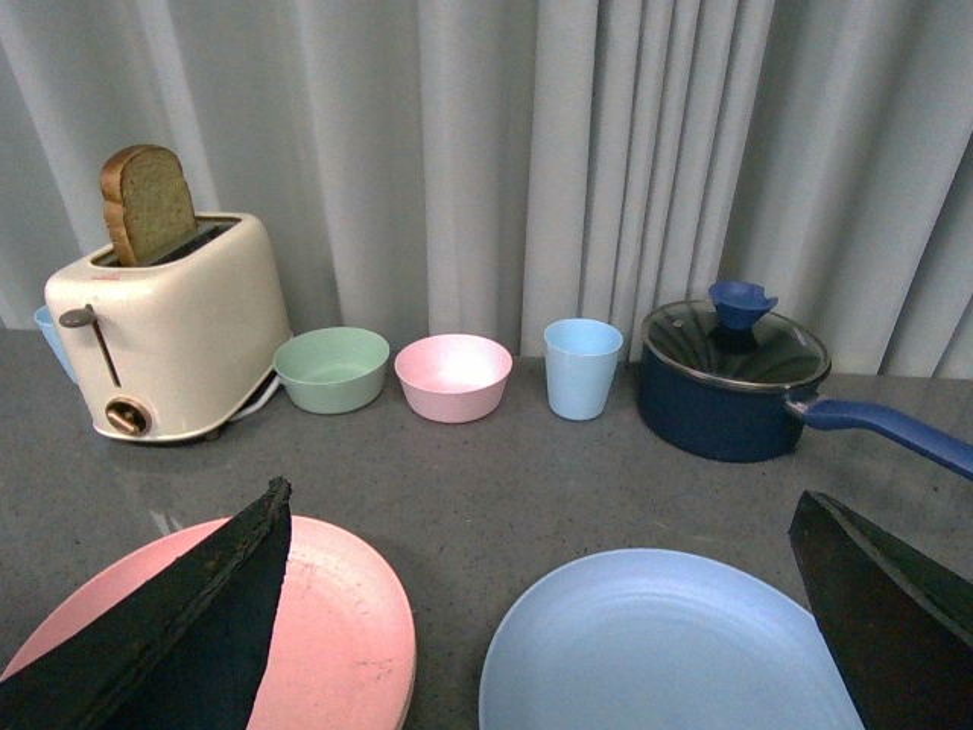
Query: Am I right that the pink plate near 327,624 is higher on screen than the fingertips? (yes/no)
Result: No
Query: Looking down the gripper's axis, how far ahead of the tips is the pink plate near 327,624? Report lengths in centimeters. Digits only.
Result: 17.9
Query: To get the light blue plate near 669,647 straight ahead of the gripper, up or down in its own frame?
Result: down
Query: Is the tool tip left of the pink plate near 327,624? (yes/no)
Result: No
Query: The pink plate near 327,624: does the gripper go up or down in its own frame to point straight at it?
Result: down
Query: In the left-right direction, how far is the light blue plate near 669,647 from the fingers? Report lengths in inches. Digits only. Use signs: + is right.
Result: 4.2
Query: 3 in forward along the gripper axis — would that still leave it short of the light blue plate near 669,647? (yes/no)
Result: Yes
